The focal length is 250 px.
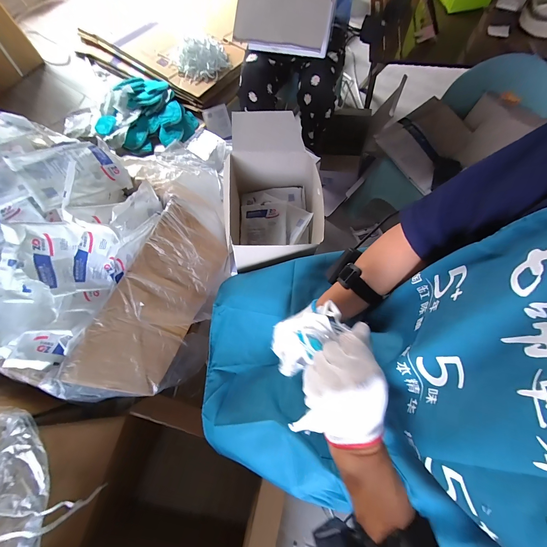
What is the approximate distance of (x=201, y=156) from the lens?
1186 mm

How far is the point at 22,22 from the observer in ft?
5.173

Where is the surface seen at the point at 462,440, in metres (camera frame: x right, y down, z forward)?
(0.161, 0.142, 0.215)

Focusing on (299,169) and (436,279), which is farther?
(299,169)

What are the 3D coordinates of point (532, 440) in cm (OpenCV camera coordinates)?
(16.7, 10.7, 16.3)

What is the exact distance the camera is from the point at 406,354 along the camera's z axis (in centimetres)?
28.2

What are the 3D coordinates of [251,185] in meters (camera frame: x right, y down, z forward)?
(-0.066, -0.265, 0.758)

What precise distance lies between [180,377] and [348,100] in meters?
1.744

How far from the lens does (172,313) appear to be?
0.573m

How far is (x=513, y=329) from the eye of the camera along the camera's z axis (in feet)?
0.652

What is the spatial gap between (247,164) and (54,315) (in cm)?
53.9

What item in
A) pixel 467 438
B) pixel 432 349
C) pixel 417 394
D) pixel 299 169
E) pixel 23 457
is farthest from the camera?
pixel 299 169

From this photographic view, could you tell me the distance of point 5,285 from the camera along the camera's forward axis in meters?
0.401

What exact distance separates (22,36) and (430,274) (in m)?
2.213

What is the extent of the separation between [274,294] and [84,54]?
190.5 centimetres

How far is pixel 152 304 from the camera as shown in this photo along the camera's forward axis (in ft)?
1.750

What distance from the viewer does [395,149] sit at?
946 millimetres

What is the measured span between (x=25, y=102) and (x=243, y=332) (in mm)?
1818

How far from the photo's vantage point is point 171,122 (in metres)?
1.197

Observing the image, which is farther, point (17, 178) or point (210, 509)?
point (210, 509)

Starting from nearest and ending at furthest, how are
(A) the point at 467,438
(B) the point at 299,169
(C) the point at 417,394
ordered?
(A) the point at 467,438
(C) the point at 417,394
(B) the point at 299,169

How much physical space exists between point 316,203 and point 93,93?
4.928ft

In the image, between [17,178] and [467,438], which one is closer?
[467,438]
